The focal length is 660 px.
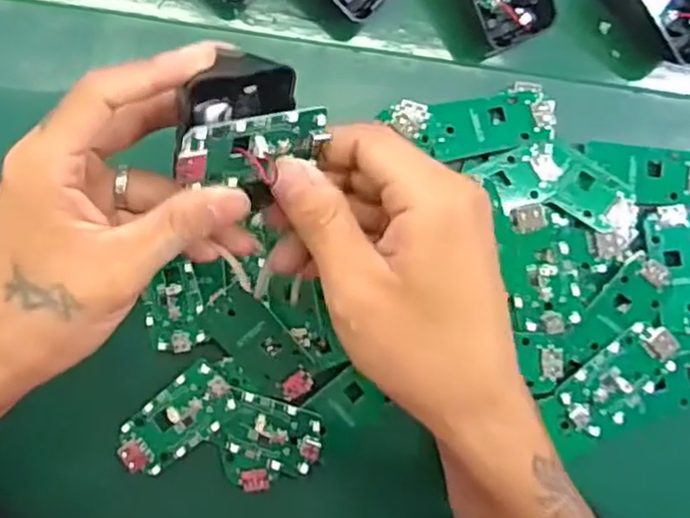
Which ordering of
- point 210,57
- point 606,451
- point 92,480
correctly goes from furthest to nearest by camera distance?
1. point 606,451
2. point 92,480
3. point 210,57

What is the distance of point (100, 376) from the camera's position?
1.107 feet

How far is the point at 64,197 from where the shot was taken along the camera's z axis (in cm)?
22.1

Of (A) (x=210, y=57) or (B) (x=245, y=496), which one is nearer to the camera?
(A) (x=210, y=57)

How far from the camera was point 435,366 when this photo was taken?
0.832ft

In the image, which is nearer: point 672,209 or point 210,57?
point 210,57

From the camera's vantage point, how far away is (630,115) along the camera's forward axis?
16.27 inches

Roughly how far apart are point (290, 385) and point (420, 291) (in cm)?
12.3

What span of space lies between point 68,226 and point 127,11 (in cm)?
17.7

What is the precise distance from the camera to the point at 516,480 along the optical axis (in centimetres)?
27.1

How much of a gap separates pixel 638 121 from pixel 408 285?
0.234 m

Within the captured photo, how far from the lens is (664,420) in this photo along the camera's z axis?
0.399 m

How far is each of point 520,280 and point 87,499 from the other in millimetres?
242

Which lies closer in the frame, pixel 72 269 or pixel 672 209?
pixel 72 269

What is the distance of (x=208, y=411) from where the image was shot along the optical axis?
1.122 feet

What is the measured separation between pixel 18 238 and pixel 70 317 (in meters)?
0.034

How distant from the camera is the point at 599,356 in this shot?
384 mm

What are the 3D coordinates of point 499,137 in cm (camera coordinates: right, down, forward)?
(7.8, -6.6, 36.7)

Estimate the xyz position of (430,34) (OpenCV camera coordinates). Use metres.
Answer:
(0.047, -0.129, 0.381)

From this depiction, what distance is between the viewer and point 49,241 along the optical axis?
223 millimetres

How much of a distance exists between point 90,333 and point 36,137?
7.5cm

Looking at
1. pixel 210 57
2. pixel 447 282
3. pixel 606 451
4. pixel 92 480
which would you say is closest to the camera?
pixel 210 57

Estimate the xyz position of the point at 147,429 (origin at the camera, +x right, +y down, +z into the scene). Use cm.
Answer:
(-10.1, 8.5, 34.0)
